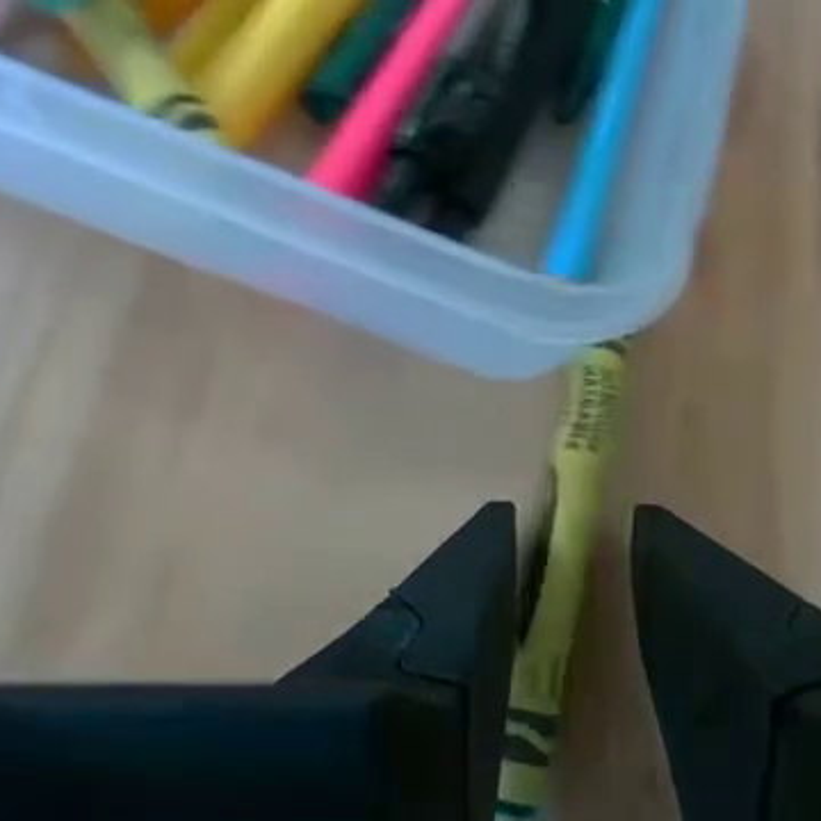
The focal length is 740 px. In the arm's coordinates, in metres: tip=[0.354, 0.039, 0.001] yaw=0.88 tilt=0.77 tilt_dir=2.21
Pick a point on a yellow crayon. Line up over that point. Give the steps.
Yellow crayon: pixel (573, 491)
Spot straight below the gripper: (584, 546)
Gap right in the image ≈ -0.002 m
Gap up in the image ≈ 0.009 m
Image right, in the arm's axes = (cos(yaw), sin(yaw)) = (cos(0.88), sin(0.88)) = (0.637, 0.771)
Image up, in the arm's axes = (-sin(yaw), cos(yaw)) = (-0.771, 0.637)
Move = gap right * image right + gap up * image up = -0.002 * (0.637, 0.771) + 0.009 * (-0.771, 0.637) = (-0.008, 0.004) m
Goal = tip + move = (0.354, 0.039) + (-0.008, 0.004) = (0.346, 0.043) m
Length of the move = sqrt((-0.008)^2 + 0.004^2) = 0.009 m
Lined up before the move (within 0.02 m)? 0.009 < 0.02, so yes
